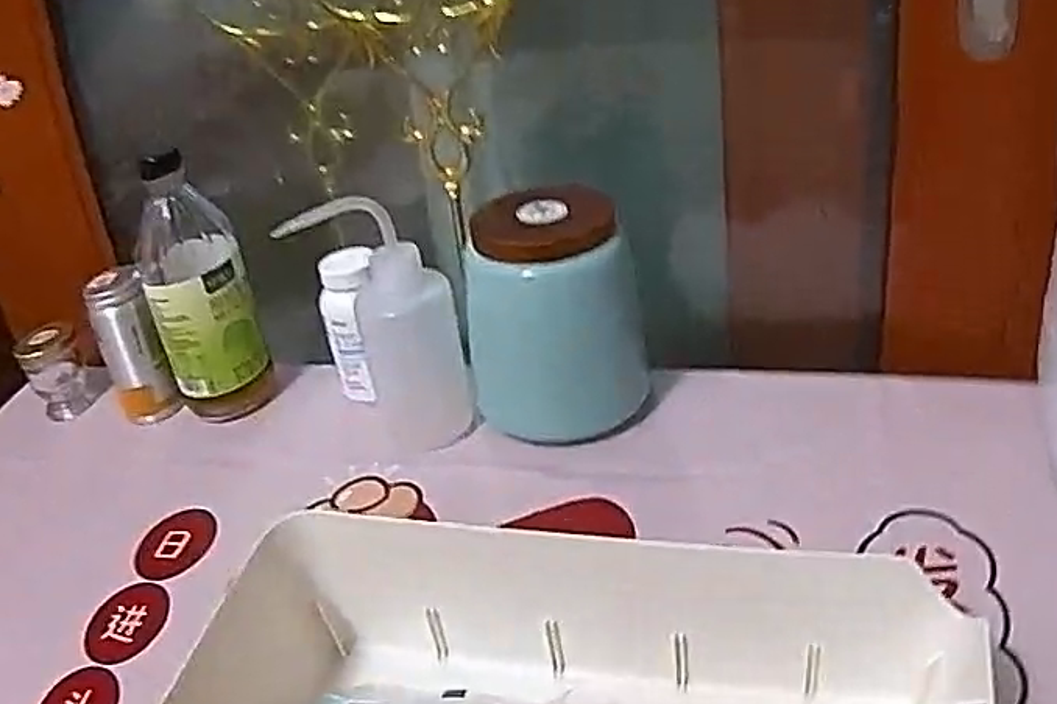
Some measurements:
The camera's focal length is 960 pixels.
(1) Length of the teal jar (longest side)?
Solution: roughly 15.5 cm
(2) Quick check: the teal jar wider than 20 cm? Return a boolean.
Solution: false
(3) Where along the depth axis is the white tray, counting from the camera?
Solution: roughly 42.0 cm
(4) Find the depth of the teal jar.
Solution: roughly 54.3 cm
